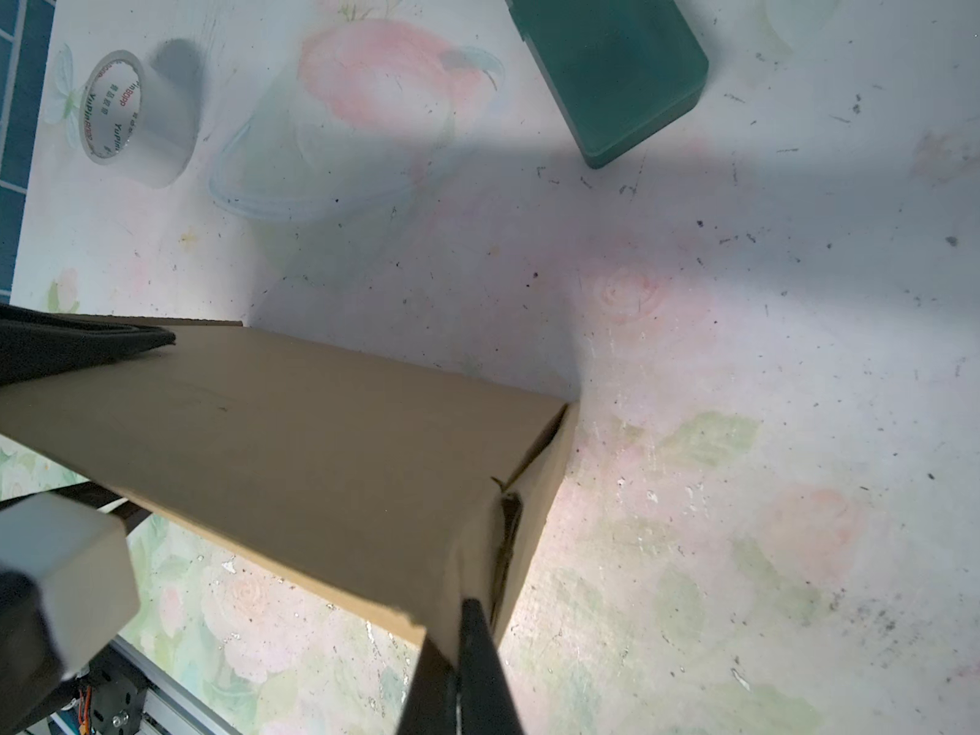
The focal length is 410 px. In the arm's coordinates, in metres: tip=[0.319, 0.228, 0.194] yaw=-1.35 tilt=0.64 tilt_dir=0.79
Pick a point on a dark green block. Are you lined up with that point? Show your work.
Dark green block: at (620, 57)
Going straight down, the gripper lands at: (479, 583)
Gap right in the image ~ 0.044 m
Gap up in the image ~ 0.230 m
Image right, in the arm's axes = (cos(yaw), sin(yaw)) = (cos(-1.35), sin(-1.35)) = (0.219, -0.976)
Image up, in the arm's axes = (-sin(yaw), cos(yaw)) = (0.976, 0.219)
Move = gap right * image right + gap up * image up = 0.044 * (0.219, -0.976) + 0.230 * (0.976, 0.219) = (0.234, 0.007) m
New position = tip + move = (0.319, 0.228) + (0.234, 0.007) = (0.553, 0.235) m
Distance to move = sqrt(0.234**2 + 0.007**2) = 0.234 m
Lined up (within 0.02 m)? 0.234 >= 0.02, so no
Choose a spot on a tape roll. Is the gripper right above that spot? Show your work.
Tape roll: at (158, 141)
Going straight down, the gripper lands at: (479, 583)
Gap right in the image ~ -0.332 m
Gap up in the image ~ 0.267 m
Image right, in the arm's axes = (cos(yaw), sin(yaw)) = (cos(-1.35), sin(-1.35)) = (0.219, -0.976)
Image up, in the arm's axes = (-sin(yaw), cos(yaw)) = (0.976, 0.219)
Move = gap right * image right + gap up * image up = -0.332 * (0.219, -0.976) + 0.267 * (0.976, 0.219) = (0.188, 0.383) m
New position = tip + move = (0.319, 0.228) + (0.188, 0.383) = (0.507, 0.611) m
Distance to move = sqrt(0.188**2 + 0.383**2) = 0.427 m
Lined up (within 0.02 m)? 0.427 >= 0.02, so no
